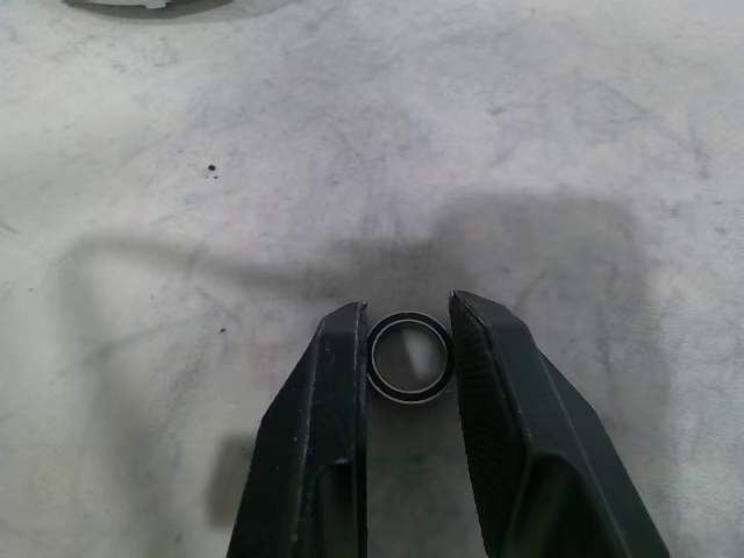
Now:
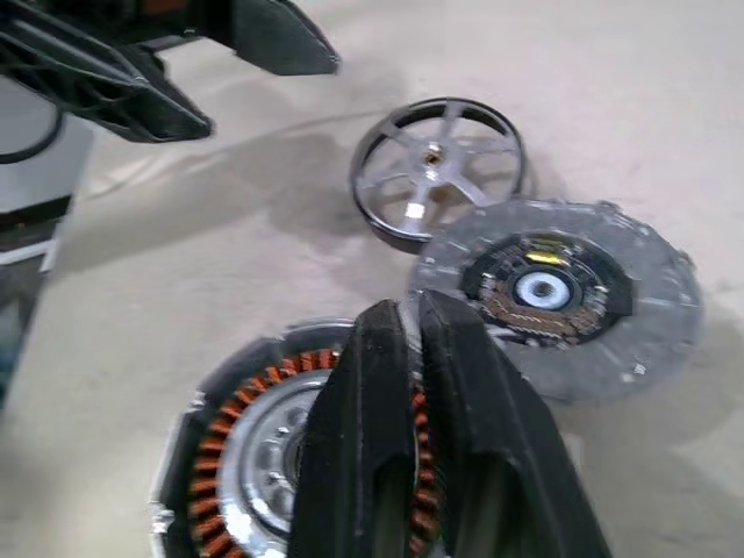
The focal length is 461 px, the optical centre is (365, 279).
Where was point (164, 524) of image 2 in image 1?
out of view
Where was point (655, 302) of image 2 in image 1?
out of view
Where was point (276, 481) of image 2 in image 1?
out of view
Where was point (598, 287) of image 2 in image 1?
out of view
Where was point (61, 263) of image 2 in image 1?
out of view
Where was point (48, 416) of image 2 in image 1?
out of view
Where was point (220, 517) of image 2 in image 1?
out of view
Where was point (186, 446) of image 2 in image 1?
out of view
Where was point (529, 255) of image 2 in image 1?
out of view
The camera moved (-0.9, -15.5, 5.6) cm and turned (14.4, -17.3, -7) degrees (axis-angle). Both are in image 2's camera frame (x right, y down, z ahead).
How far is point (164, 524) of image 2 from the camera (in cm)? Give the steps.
Match in image 1: out of view, so can't triangulate
Depth ≈ 12.2 cm
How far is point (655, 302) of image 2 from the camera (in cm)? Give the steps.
Match in image 1: out of view, so can't triangulate
Depth ≈ 13.8 cm
